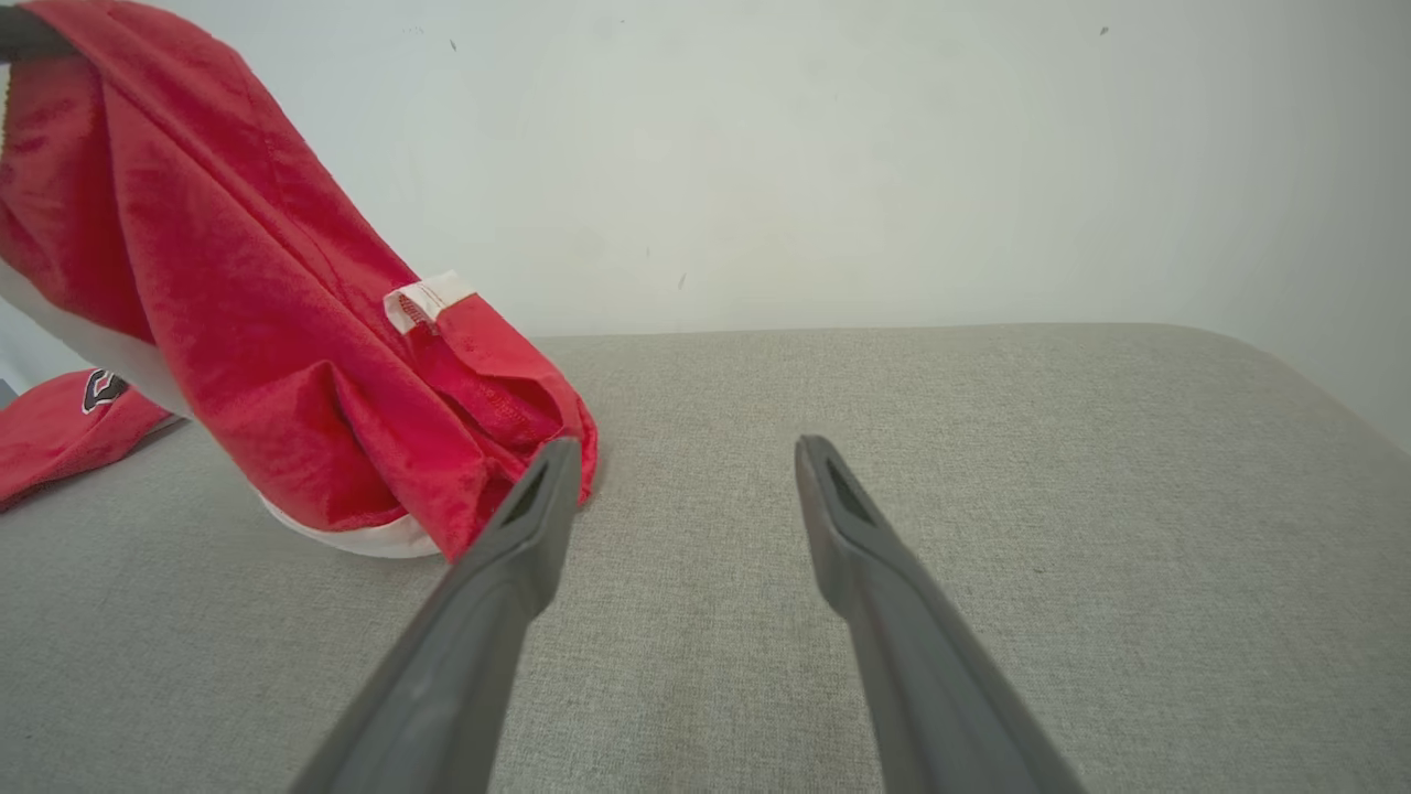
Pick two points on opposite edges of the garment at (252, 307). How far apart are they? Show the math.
True size ≈ 11.5 cm
Endpoints: (170, 411), (344, 193)
Apparent size = sqrt((344 - 170)^2 + (411 - 193)^2) = 279 px
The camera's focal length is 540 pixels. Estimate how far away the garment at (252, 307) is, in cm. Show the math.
Depth = focal length * true size / apparent size = 540 * 11.5 / 279 = 22.3 cm
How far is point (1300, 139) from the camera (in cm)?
43.9
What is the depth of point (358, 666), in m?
0.227
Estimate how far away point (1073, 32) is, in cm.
42.6
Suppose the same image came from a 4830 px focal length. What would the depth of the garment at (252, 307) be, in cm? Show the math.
Depth = focal length * true size / apparent size = 4830 * 11.5 / 279 = 199.1 cm
